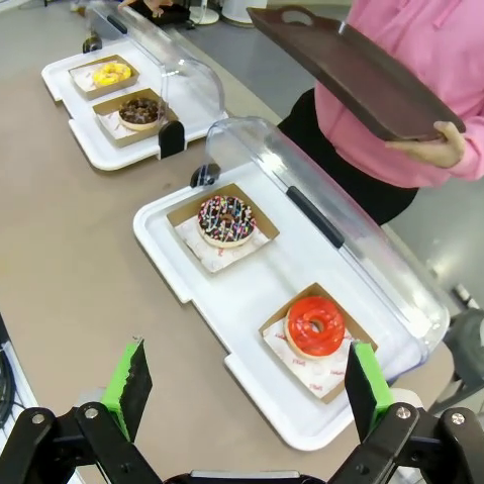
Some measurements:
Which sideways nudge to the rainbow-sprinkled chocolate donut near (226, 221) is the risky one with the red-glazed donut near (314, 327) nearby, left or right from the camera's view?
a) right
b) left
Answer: a
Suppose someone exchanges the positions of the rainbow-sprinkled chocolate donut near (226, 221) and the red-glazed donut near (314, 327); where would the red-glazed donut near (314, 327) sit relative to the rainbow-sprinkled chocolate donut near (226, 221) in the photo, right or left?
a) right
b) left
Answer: b
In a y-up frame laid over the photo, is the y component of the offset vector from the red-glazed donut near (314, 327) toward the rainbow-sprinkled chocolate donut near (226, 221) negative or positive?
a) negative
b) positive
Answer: b
